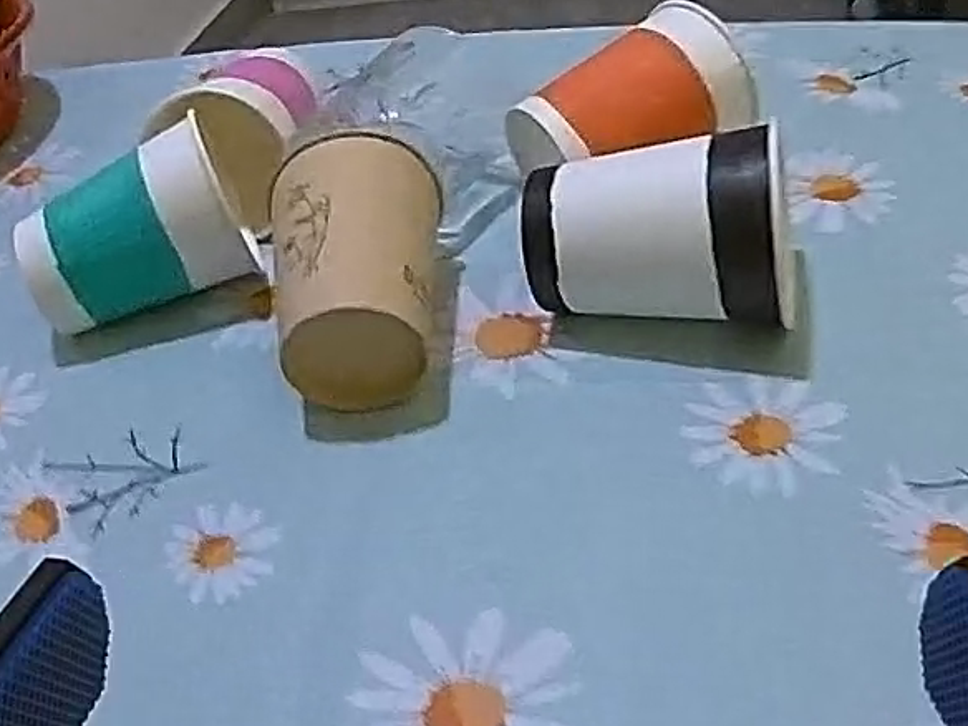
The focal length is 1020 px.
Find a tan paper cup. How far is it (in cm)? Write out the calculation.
Position in the image: (357, 204)
Edges: (357, 131), (357, 410)
Size in pixels = 410 − 131 = 279 px
Physical size ≈ 10.5 cm
Depth = focal length × physical size ÷ size in pixels = 1020 × 10.5 ÷ 279 = 38.4 cm
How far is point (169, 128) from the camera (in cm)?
42.7
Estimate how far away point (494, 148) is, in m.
0.444
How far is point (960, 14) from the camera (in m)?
1.146
